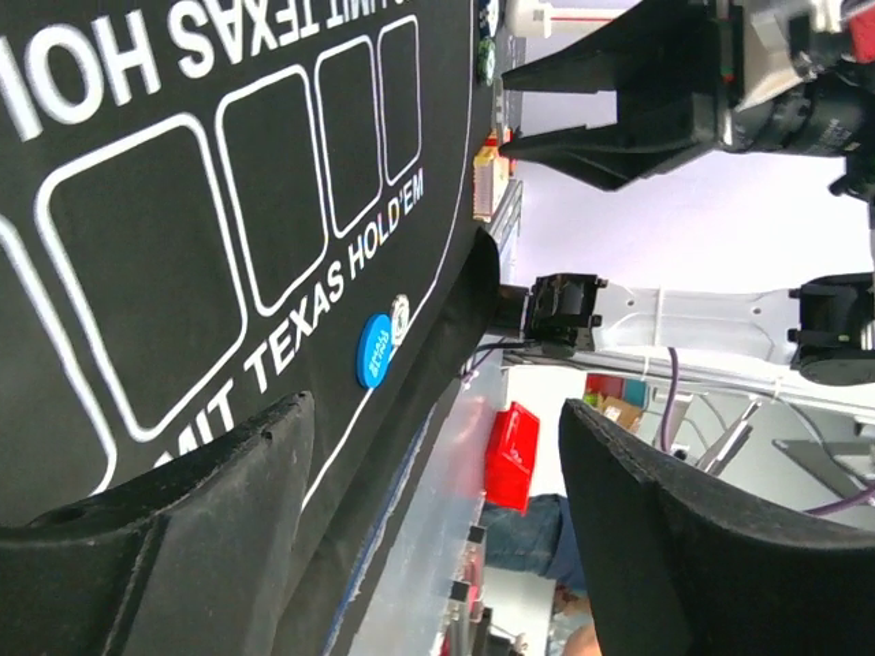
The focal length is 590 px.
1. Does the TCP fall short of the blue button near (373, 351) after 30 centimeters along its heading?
No
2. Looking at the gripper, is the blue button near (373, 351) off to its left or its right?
left
